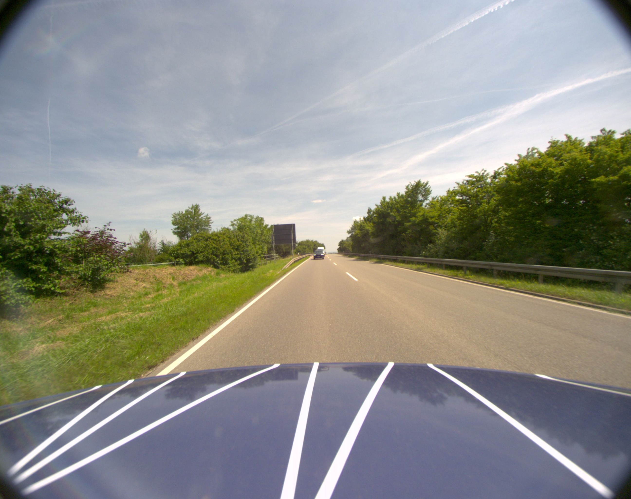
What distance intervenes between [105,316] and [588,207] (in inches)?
682

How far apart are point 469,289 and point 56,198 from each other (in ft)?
45.5

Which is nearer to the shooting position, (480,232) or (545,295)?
(545,295)

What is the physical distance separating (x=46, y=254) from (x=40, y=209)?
5.20 feet

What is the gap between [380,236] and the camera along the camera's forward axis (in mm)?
34947

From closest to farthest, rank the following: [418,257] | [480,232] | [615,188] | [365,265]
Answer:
1. [615,188]
2. [480,232]
3. [418,257]
4. [365,265]

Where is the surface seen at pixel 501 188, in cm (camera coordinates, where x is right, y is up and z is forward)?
(922, 317, 1106)

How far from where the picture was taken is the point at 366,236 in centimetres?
4744

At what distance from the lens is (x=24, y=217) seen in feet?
17.4

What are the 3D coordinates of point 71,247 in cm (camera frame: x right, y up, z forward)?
(-697, 13, 631)

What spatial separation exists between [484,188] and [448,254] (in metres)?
5.00

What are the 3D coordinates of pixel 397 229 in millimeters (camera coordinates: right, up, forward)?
(10785, 3027, 29429)

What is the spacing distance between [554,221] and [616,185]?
104 inches

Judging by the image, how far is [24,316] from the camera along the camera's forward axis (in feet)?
17.4

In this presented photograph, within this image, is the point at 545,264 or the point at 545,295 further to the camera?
the point at 545,264

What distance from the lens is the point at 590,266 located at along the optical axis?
328 inches

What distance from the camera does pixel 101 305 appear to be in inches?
274

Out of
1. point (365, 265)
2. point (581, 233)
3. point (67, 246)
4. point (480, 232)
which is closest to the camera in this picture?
point (67, 246)

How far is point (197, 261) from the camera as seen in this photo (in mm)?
14265

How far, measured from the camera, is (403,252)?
2856 centimetres

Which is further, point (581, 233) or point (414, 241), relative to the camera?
point (414, 241)

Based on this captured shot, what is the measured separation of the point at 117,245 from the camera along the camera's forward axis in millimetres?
9562

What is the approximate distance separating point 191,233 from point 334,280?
54178 millimetres
